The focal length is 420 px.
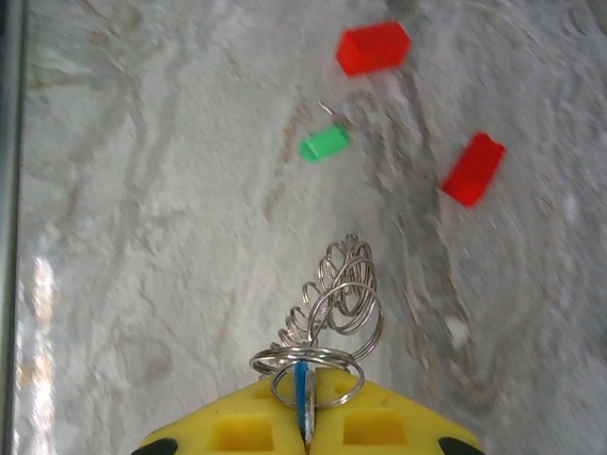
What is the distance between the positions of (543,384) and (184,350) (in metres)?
0.261

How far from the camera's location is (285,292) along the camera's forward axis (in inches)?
11.52

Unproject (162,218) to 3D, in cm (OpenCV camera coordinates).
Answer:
(-10.0, -0.6, 29.5)

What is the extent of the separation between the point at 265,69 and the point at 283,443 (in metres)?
0.355

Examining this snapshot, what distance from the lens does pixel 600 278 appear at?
357mm

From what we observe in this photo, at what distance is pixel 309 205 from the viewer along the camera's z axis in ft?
1.068

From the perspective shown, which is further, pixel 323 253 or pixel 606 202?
pixel 606 202

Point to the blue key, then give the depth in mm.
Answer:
[301,384], 81 mm

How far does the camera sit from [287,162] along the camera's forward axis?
33.7cm

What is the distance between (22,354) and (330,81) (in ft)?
1.032

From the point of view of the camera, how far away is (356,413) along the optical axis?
7.1cm

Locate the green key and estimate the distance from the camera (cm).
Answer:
(324,143), 34.8 cm

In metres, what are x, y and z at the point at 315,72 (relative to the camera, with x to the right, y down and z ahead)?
(0.011, -0.141, 0.382)

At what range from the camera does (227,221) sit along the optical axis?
12.02 inches

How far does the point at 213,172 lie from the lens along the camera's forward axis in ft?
1.046

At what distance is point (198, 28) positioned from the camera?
374 millimetres

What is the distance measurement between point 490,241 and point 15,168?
365 millimetres

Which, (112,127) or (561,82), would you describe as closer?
(112,127)

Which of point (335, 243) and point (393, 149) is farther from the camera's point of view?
point (393, 149)

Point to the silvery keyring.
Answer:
(335, 299)
